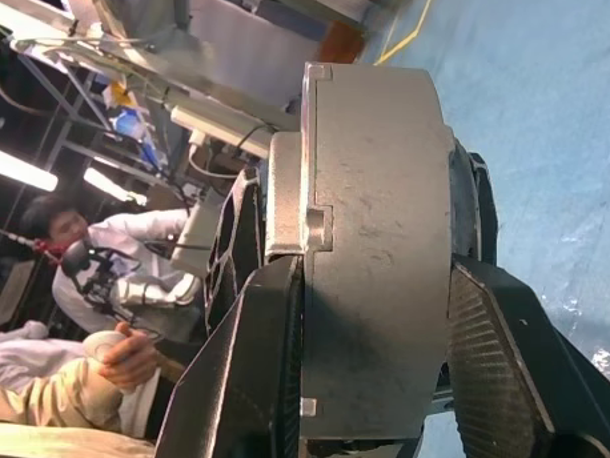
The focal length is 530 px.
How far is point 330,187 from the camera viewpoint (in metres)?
0.094

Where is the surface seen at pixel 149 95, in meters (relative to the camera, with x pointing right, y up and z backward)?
(-0.297, 0.257, -0.999)

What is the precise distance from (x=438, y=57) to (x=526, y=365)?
52.3 centimetres

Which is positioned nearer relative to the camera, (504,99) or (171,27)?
(504,99)

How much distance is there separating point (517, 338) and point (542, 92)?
290mm

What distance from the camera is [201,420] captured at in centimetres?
6.4

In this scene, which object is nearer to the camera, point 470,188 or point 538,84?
point 470,188

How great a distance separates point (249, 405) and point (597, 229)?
0.214 m

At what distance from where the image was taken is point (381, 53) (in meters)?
0.789

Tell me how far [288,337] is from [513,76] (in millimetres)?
348

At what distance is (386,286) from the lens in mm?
90

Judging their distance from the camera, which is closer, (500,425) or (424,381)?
(500,425)

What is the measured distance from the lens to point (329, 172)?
0.095m

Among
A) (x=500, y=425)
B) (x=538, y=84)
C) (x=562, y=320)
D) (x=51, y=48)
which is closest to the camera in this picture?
(x=500, y=425)

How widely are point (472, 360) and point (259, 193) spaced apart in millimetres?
65

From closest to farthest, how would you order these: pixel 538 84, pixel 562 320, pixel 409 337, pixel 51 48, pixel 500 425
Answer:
pixel 500 425 < pixel 409 337 < pixel 562 320 < pixel 538 84 < pixel 51 48

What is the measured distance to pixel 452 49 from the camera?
1.669 ft

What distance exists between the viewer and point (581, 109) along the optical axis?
0.896 feet

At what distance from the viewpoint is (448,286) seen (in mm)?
90

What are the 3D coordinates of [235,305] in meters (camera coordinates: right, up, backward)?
(-0.010, -0.011, -0.078)

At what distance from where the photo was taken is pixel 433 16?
61.1 centimetres

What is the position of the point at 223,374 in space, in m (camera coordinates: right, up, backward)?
(-0.011, -0.019, -0.068)

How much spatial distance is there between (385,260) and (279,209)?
2.6 centimetres
